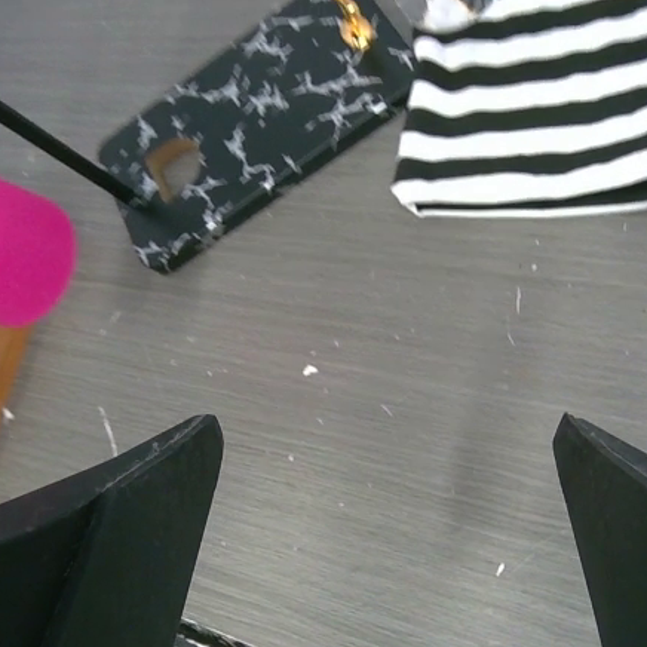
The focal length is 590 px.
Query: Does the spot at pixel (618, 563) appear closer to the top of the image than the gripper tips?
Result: No.
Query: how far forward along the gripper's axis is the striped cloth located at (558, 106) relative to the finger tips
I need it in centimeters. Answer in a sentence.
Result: To be level with the striped cloth located at (558, 106), the gripper must still advance 30cm.
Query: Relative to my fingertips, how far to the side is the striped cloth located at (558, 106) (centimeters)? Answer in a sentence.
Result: The lateral move that lines the hand up with the striped cloth located at (558, 106) is 11cm to the right.
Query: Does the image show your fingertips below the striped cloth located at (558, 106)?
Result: Yes.
